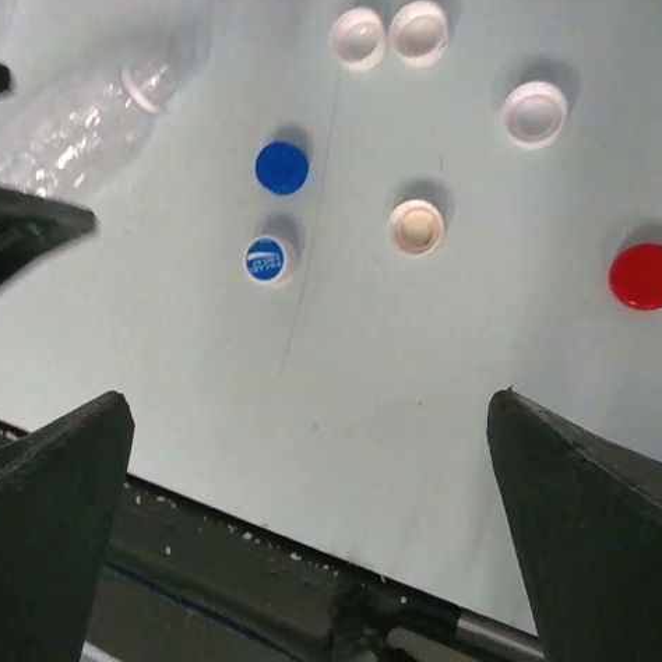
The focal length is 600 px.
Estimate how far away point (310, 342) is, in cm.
35.6
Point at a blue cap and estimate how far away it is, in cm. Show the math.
Pixel: (281, 162)
Edges: (270, 190), (293, 145)
Apparent size = √((293 - 270)² + (190 - 145)²) = 51 px
Real size ≈ 2.9 cm
Depth = focal length × real size / apparent size = 600 × 2.9 / 51 = 34.1 cm
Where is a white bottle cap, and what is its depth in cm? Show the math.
Pixel: (359, 34)
Edges: (336, 51), (383, 27)
Apparent size = √((383 - 336)² + (51 - 27)²) = 53 px
Real size ≈ 2.9 cm
Depth = focal length × real size / apparent size = 600 × 2.9 / 53 = 32.8 cm
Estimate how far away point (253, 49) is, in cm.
36.8
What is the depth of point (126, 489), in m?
0.406
